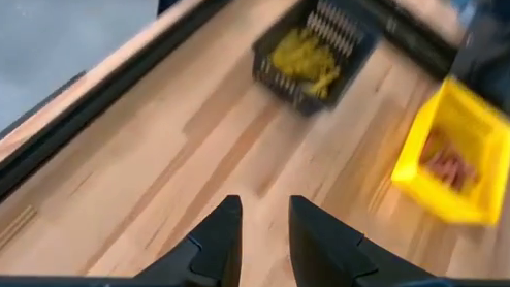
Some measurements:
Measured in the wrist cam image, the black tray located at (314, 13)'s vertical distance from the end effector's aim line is 8.0 centimetres up.
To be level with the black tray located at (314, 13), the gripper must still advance 39.0 centimetres.
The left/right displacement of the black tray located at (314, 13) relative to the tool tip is 9.2 centimetres right.
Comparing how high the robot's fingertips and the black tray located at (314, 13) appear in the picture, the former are lower.
